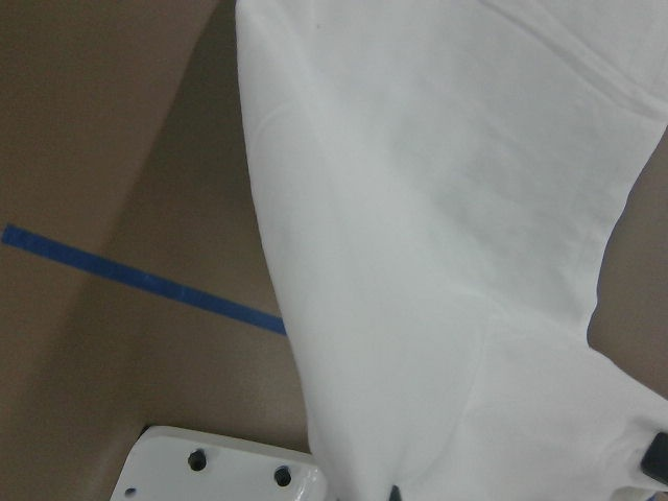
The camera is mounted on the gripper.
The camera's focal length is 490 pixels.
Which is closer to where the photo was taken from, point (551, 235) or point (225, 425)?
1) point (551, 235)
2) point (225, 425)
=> 2
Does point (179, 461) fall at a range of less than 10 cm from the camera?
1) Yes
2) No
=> 2
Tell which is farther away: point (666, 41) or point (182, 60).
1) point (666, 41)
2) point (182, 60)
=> 1
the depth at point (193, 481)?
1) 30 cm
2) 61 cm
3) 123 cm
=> 1
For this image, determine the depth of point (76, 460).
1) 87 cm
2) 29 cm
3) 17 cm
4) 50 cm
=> 2
